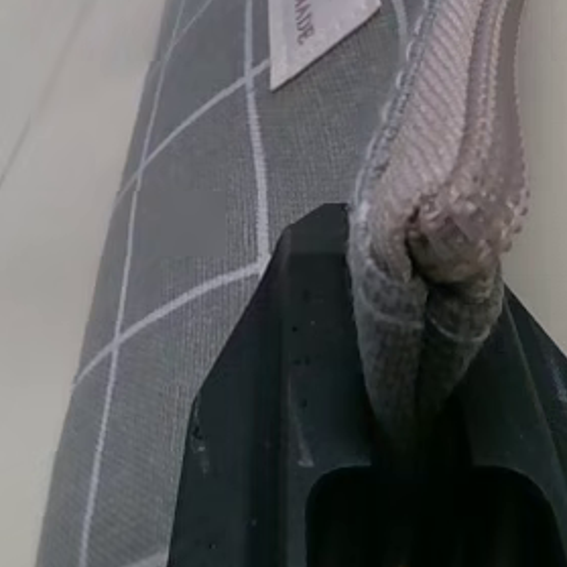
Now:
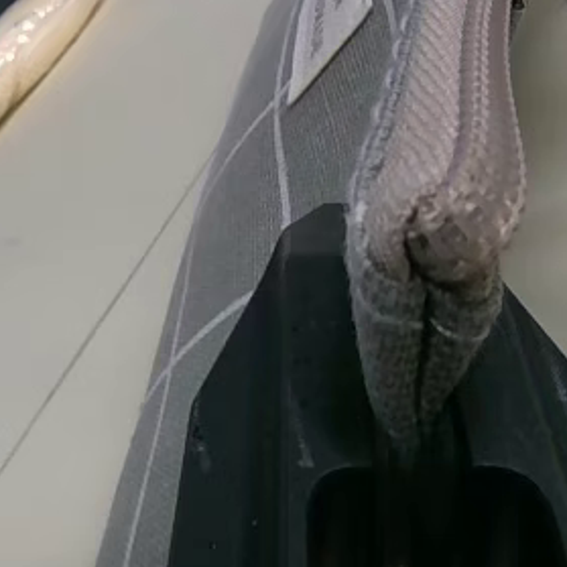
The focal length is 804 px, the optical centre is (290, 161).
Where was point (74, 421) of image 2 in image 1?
out of view
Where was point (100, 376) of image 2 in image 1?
out of view
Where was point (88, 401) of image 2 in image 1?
out of view
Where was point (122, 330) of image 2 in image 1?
out of view
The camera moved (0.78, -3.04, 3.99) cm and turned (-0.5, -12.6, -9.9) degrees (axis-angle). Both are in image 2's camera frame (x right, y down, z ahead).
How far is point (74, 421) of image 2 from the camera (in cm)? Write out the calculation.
In image 1: out of view, so can't triangulate
Depth ≈ 20.6 cm
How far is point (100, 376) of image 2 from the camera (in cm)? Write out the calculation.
In image 1: out of view, so can't triangulate
Depth ≈ 21.4 cm
